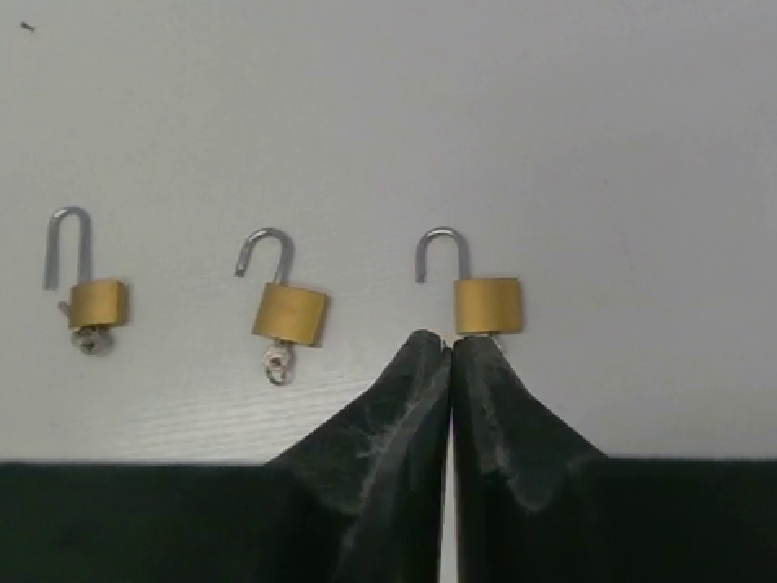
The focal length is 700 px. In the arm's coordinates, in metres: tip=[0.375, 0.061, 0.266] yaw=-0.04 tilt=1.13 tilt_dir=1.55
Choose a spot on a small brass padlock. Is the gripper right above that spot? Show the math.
Small brass padlock: pixel (489, 305)
Where the gripper would land: (475, 400)
Gap right in the image ~ 0.008 m
Gap up in the image ~ 0.053 m
Image right, in the arm's axes = (cos(yaw), sin(yaw)) = (cos(-0.04), sin(-0.04)) = (0.999, -0.040)
Image up, in the arm's axes = (-sin(yaw), cos(yaw)) = (0.040, 0.999)
Move = gap right * image right + gap up * image up = 0.008 * (0.999, -0.040) + 0.053 * (0.040, 0.999) = (0.010, 0.053) m
Goal = tip + move = (0.375, 0.061) + (0.010, 0.053) = (0.385, 0.114) m
Length of the move = sqrt(0.010**2 + 0.053**2) = 0.054 m
Lined up (within 0.02 m)? 0.054 >= 0.02, so no
